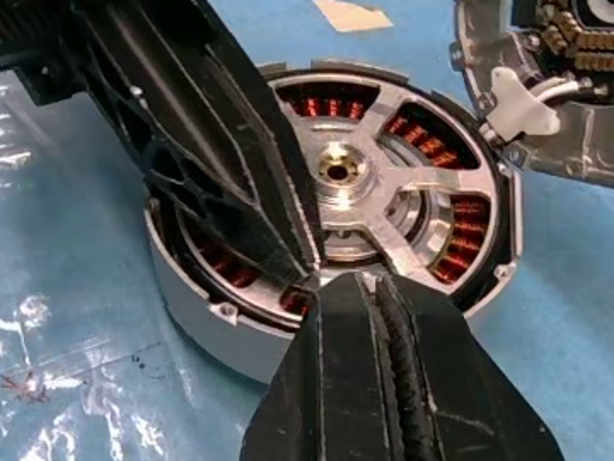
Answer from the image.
Operator: Which one is more in the foreground, the small pale scrap seen at 352,14 or the point at 101,43? Answer in JSON.
Robot: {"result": "point at 101,43"}
Operator: Taking depth into account, what's the distance between the point at 166,318 and the small pale scrap seen at 352,14? (in millimetres) A rough figure will do. Answer in JSON.
Robot: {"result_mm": 166}
Operator: Which has more distance from the camera: the point at 413,385 or the point at 162,369? Answer in JSON.
Robot: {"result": "point at 162,369"}
